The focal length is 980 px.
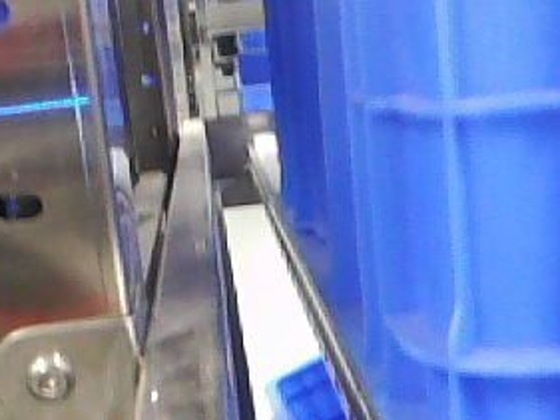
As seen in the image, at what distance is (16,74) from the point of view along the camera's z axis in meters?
0.247

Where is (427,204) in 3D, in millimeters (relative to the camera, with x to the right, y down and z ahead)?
(34, -1, 237)

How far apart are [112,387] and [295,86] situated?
212 millimetres

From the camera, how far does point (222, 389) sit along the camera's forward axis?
252 mm

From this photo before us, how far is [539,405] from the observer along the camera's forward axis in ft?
0.769

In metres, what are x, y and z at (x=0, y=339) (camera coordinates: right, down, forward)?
(-0.079, 0.037, 0.273)

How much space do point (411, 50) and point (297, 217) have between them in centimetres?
28.9

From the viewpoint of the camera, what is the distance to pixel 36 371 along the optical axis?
27.5cm

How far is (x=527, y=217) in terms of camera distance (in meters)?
0.222

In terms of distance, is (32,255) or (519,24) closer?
(519,24)

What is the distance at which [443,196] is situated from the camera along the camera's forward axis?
226 millimetres

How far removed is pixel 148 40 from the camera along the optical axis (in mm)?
850

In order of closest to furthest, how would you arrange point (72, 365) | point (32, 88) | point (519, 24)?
point (519, 24) < point (32, 88) < point (72, 365)

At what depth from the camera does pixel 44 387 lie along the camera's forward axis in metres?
0.278

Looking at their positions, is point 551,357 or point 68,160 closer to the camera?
point 551,357

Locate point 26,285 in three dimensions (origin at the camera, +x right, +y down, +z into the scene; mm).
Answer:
(-70, 21, 268)

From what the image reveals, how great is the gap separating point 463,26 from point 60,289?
5.07 inches

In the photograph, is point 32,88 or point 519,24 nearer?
point 519,24

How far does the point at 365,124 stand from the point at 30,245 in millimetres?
95

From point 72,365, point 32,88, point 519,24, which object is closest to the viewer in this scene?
point 519,24

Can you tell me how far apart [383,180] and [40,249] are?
3.69 inches

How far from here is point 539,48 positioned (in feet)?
0.683

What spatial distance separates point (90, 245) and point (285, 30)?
0.216m
